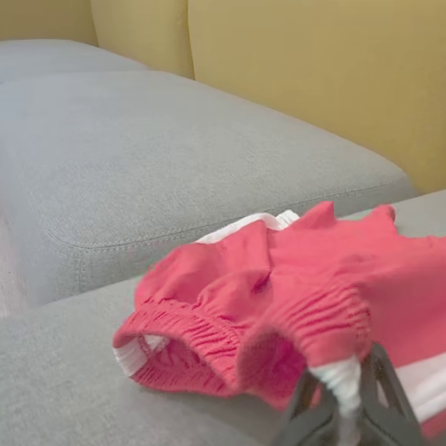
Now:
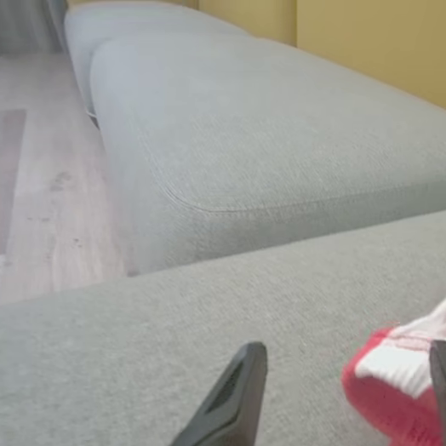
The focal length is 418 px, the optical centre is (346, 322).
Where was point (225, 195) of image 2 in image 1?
[104, 231]
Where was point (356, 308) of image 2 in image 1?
hidden
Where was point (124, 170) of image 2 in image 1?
[12, 216]
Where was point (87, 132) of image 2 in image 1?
out of view
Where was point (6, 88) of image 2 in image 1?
out of view
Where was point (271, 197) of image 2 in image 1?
[149, 229]
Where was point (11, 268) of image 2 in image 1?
out of view
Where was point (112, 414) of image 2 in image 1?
out of view
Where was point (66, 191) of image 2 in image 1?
out of view
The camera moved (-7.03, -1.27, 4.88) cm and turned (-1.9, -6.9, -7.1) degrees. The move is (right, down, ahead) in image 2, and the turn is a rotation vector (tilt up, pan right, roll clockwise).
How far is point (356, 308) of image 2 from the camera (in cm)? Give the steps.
In image 1: hidden, so can't triangulate
Estimated depth ≈ 23.1 cm
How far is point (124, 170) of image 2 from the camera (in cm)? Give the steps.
In image 1: (12, 216)
Lens distortion: too large to triangulate
Estimated depth ≈ 57.9 cm
